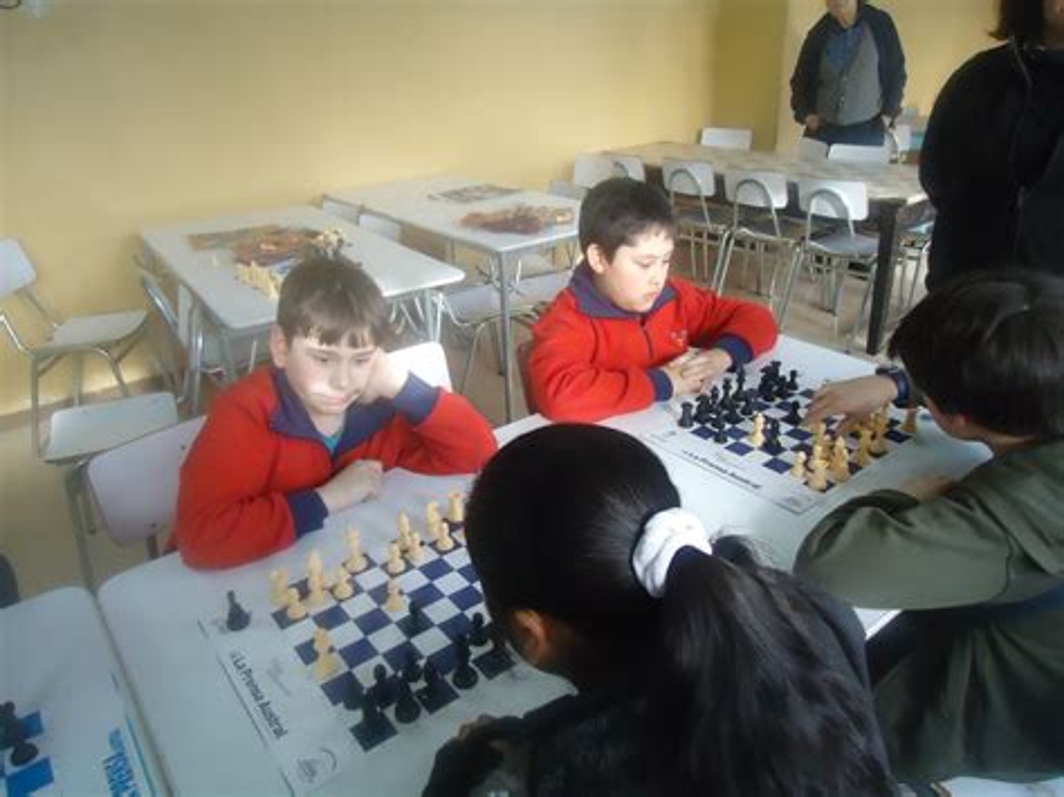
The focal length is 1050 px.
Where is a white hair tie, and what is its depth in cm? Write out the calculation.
Location: (665, 546)
Edge pixels: (638, 580), (692, 515)
Size in the image = √((692 - 638)² + (580 - 515)²) = 85 px
Physical size ≈ 8.0 cm
Depth = focal length · physical size / size in the image = 1050 · 8.0 / 85 = 98.8 cm
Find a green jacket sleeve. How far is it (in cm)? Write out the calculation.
Location: (907, 551)
Edge pixels: (798, 553), (1013, 551)
Size in the image = √((1013 - 798)² + (553 - 551)²) = 215 px
Physical size ≈ 27.0 cm
Depth = focal length · physical size / size in the image = 1050 · 27.0 / 215 = 131.9 cm
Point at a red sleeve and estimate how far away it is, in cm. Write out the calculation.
Location: (232, 492)
Edge pixels: (227, 566), (236, 402)
Size in the image = √((236 - 227)² + (566 - 402)²) = 164 px
Physical size ≈ 24.0 cm
Depth = focal length · physical size / size in the image = 1050 · 24.0 / 164 = 153.7 cm
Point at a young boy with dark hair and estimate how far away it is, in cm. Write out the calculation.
Location: (315, 425)
Edge pixels: (182, 553), (389, 358)
Size in the image = √((389 - 182)² + (553 - 358)²) = 284 px
Physical size ≈ 45.4 cm
Depth = focal length · physical size / size in the image = 1050 · 45.4 / 284 = 167.9 cm
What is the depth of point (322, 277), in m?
1.697
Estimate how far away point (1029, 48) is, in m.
1.991
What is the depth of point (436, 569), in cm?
147.7
